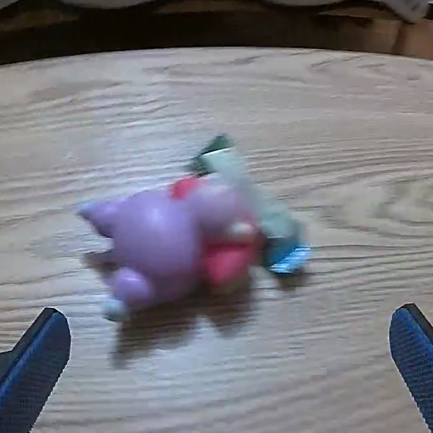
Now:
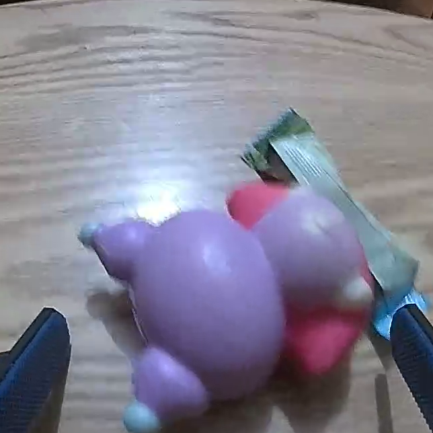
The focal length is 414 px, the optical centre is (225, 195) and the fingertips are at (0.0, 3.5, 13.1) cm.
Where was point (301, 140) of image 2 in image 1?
[227, 151]
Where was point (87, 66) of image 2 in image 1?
[70, 112]
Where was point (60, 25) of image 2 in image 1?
[46, 82]
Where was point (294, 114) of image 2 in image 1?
[223, 137]
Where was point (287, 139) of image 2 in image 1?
[213, 154]
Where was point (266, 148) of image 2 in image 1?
[202, 160]
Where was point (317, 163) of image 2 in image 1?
[230, 167]
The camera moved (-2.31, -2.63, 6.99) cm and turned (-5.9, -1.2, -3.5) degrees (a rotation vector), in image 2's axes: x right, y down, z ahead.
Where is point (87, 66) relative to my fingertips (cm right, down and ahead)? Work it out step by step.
In image 1: (70, 112)
Lens distortion: too large to triangulate
Depth by eye ≈ 19.7 cm
Right of the camera ≈ -7.1 cm
Down from the camera ≈ -6.6 cm
From the fingertips = (right, down, depth) - fingertips = (-7.1, -6.6, 19.7) - (0.0, 3.5, 13.1) = (-7.1, -10.1, 6.6) cm
Between the fingers? no
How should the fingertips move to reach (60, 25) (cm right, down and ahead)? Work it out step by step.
In image 1: (46, 82)
Lens distortion: too large to triangulate
Depth by eye ≈ 22.0 cm
Right of the camera ≈ -10.0 cm
Down from the camera ≈ -10.2 cm
From the fingertips = (right, down, depth) - fingertips = (-10.0, -10.2, 22.0) - (0.0, 3.5, 13.1) = (-10.0, -13.7, 8.9) cm
Between the fingers? no
